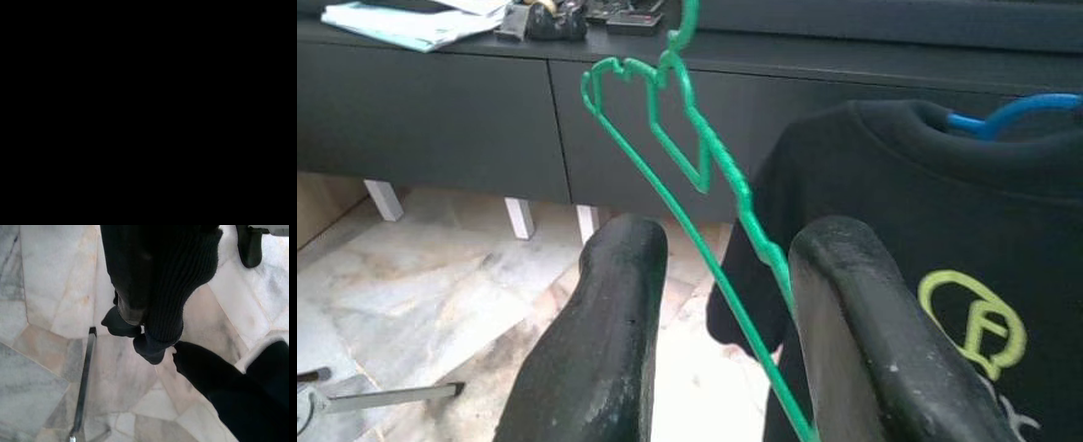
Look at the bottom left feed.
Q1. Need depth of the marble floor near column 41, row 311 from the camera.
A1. 62.6 centimetres, roughly.

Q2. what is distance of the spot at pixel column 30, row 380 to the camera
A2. Estimated at 66.9 centimetres.

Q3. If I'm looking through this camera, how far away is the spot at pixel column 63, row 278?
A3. The spot at pixel column 63, row 278 sits about 60.9 centimetres away.

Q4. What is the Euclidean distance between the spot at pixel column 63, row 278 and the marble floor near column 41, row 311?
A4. About 14.0 centimetres, straight-line.

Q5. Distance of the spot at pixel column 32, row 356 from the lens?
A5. Maybe 65.3 centimetres.

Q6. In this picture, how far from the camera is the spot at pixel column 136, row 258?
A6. Its depth is about 8.1 centimetres.

